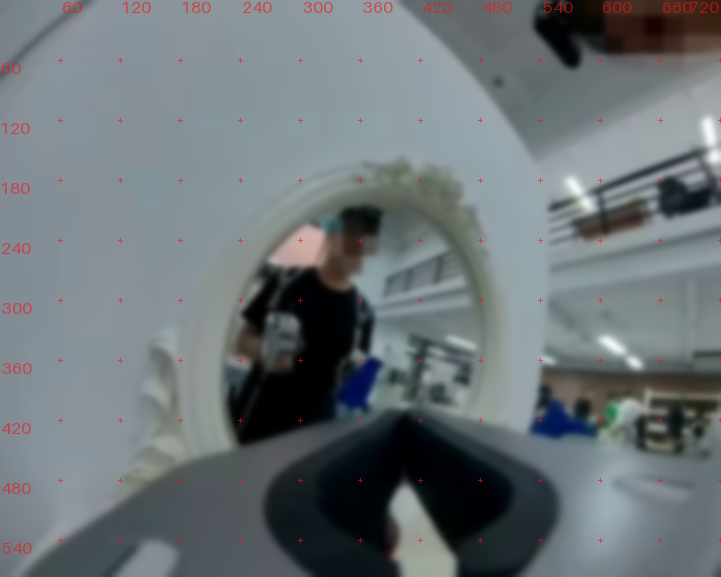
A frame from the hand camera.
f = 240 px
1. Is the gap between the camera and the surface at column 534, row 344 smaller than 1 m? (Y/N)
Y
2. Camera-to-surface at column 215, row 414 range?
about 0.261 m
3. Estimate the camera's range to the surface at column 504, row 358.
about 0.427 m
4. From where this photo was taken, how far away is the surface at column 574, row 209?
about 2.369 m
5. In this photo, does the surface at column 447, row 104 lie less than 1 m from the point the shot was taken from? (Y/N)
Y
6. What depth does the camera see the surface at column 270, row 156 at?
about 0.340 m
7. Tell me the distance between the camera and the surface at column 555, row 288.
about 2.253 m
